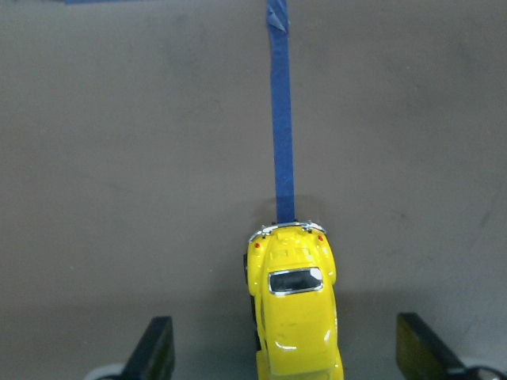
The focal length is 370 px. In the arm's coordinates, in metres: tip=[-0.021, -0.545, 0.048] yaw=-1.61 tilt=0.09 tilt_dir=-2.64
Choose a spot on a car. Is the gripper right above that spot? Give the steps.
Car: pixel (289, 260)
Where the gripper would land: (278, 305)
Error right in the image ≈ 0.006 m
Error up in the image ≈ 0.019 m
Image right, in the arm's axes = (cos(yaw), sin(yaw)) = (cos(-1.61), sin(-1.61)) = (-0.039, -0.999)
Image up, in the arm's axes = (-sin(yaw), cos(yaw)) = (0.999, -0.039)
Move = error right × image right + error up × image up = 0.006 × (-0.039, -0.999) + 0.019 × (0.999, -0.039) = (0.019, -0.007) m
Target = tip + move = (-0.021, -0.545) + (0.019, -0.007) = (-0.002, -0.552) m
Distance to move = √(0.019² + (-0.007)²) = 0.02025 m
Lined up (within 0.02 m)? 0.02025 ≥ 0.02, so no
